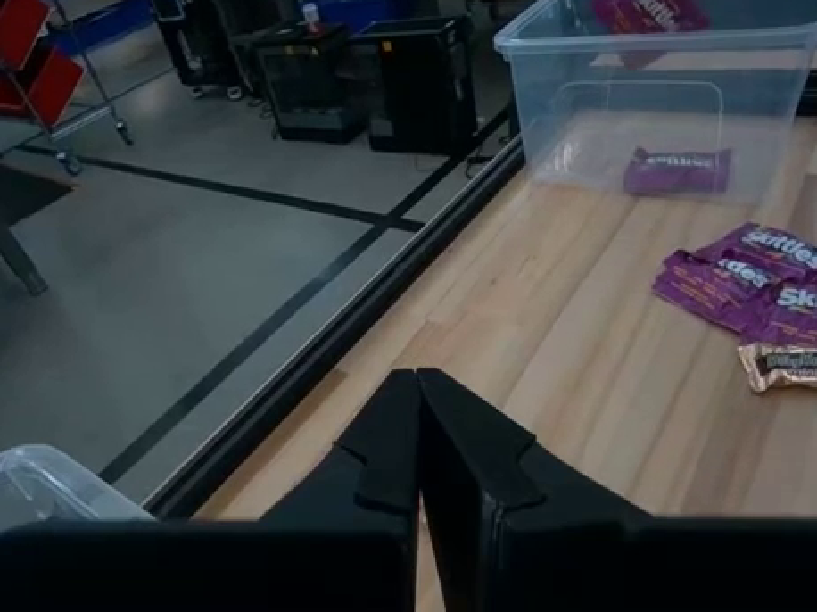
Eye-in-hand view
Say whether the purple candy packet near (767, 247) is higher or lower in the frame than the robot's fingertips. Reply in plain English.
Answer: In the frame, the purple candy packet near (767, 247) appears higher than the robot's fingertips.
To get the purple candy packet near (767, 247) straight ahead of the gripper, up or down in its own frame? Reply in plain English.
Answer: To aim directly at the purple candy packet near (767, 247), the end effector must shift, in its own frame, down.
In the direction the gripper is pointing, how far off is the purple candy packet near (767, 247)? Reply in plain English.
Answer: The fingertips would draw even with the purple candy packet near (767, 247) after a forward move of 31.3 centimeters.
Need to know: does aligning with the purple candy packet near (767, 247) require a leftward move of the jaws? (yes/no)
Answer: No
